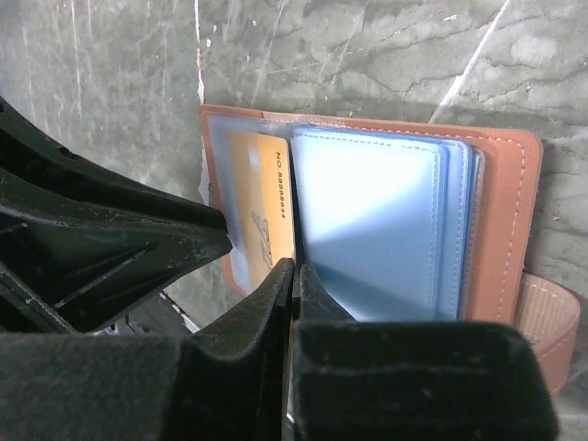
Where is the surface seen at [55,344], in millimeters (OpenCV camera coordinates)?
(-20, 11, 34)

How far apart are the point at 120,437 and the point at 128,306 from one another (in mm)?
178

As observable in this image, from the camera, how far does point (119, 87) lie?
10.83 inches

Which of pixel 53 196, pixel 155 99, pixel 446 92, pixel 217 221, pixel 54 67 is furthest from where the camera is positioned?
pixel 54 67

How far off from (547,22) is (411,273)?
7.5cm

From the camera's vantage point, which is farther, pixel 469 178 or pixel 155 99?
pixel 155 99

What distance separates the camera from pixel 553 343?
0.10 metres

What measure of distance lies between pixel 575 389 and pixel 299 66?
0.14 metres

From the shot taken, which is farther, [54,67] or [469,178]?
[54,67]

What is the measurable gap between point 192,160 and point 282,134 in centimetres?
10.4

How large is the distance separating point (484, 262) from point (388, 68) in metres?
0.07

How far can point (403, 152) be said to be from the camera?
0.11 m

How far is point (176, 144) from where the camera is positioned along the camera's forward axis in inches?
9.44

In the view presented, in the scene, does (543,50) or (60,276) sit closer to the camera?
(543,50)

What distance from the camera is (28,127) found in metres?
0.17

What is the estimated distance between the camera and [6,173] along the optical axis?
0.15m

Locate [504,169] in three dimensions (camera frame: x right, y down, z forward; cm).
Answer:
(5.5, -1.3, 10.0)

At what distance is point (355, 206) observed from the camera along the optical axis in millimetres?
128

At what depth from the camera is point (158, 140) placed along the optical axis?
0.26 metres

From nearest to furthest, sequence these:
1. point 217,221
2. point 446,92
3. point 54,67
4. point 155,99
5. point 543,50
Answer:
1. point 543,50
2. point 446,92
3. point 217,221
4. point 155,99
5. point 54,67

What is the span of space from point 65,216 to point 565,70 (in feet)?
0.56

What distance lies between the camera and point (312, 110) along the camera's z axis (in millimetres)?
153

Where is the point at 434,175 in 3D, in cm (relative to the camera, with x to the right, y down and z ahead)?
(3.8, -1.2, 10.6)
